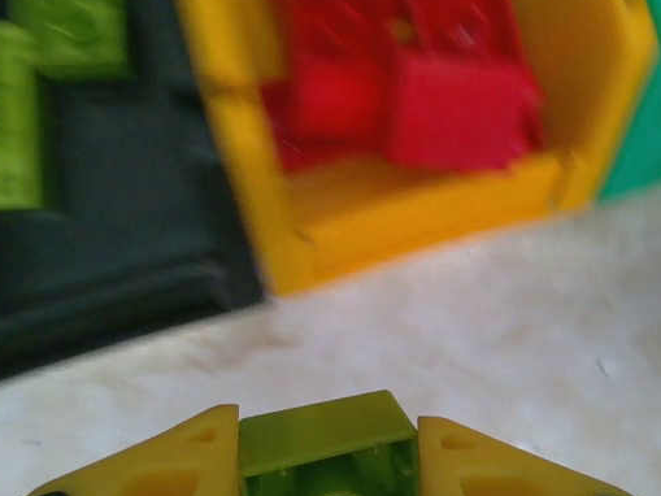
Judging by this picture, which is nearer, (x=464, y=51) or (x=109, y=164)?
(x=464, y=51)

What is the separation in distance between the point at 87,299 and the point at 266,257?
5.5 centimetres

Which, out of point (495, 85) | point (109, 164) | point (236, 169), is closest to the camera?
point (236, 169)

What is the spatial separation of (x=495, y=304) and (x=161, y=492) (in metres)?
0.171

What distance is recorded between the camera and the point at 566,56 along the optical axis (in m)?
0.164

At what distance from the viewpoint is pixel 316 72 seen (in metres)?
0.158

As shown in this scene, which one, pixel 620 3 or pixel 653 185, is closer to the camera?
pixel 620 3

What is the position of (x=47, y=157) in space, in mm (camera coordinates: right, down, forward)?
(-105, -34, 189)

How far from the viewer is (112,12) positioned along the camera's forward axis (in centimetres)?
18.1

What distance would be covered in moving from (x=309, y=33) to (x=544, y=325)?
0.151 metres

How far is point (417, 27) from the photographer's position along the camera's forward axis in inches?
6.85

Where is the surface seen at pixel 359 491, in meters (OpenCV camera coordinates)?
(0.005, 0.040, 0.082)

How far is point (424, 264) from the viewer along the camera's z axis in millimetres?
212

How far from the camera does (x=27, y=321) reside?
0.149 meters

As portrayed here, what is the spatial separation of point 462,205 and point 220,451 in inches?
4.79

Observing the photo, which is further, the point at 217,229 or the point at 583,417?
the point at 583,417

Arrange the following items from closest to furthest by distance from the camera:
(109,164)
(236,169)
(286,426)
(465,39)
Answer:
1. (286,426)
2. (236,169)
3. (465,39)
4. (109,164)

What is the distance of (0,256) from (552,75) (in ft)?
0.686

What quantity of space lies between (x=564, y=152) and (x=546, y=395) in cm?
10.4

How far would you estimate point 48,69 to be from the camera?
0.601 feet

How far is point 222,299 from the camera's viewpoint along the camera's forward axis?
163 mm

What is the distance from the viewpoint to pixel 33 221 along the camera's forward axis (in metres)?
0.192

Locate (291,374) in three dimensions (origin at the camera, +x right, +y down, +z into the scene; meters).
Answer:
(-0.016, 0.050, 0.203)
